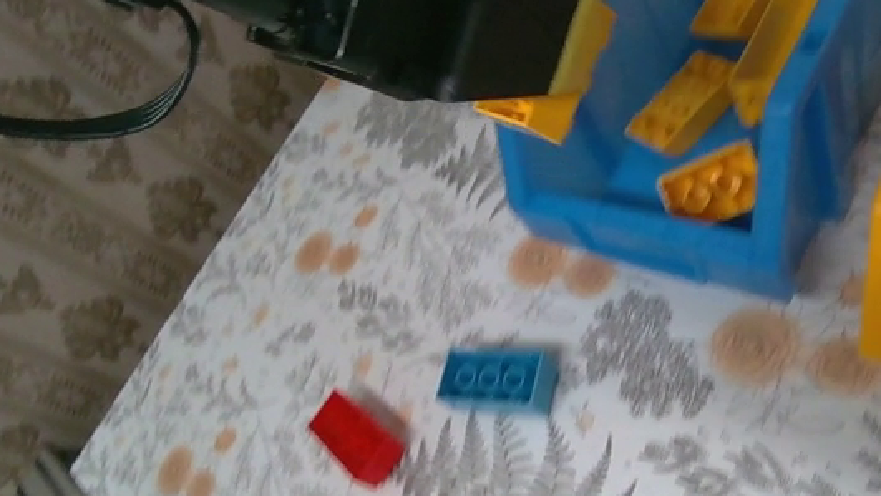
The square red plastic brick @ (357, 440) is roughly 3.3 cm across.
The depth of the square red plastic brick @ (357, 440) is 39.1 cm.
